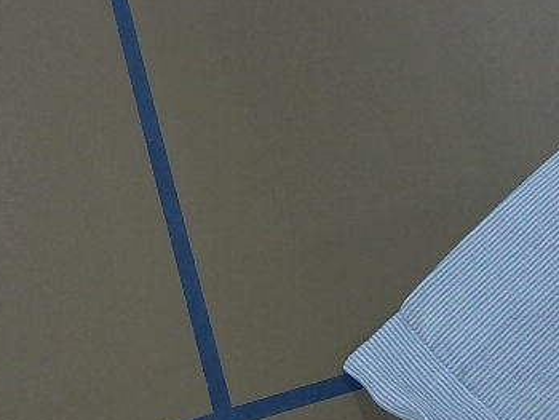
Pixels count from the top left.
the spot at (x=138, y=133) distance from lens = 43.6 centimeters.
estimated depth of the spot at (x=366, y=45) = 44.5 centimeters.
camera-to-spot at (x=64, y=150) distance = 43.4 centimeters.
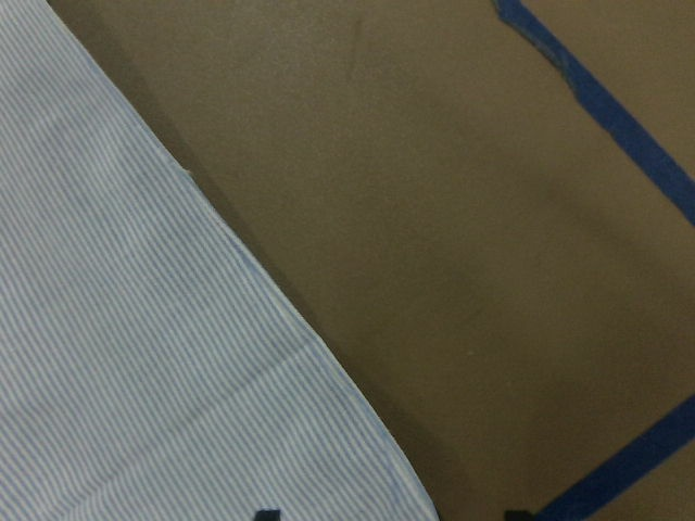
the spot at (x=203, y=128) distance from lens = 19.3 centimeters.
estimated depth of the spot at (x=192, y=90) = 19.6 centimeters.
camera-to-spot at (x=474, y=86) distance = 18.0 centimeters.
